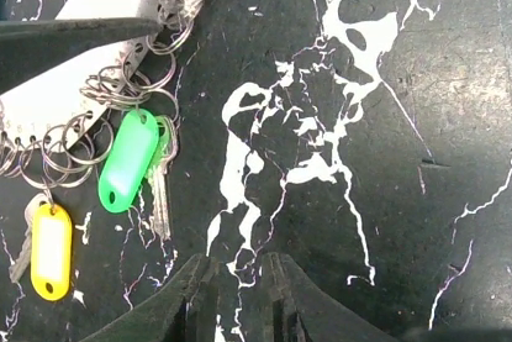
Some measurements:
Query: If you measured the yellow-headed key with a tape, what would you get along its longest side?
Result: Approx. 4.8 centimetres
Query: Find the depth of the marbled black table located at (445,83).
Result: Approx. 16.3 centimetres
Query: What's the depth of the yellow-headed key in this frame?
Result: Approx. 23.3 centimetres
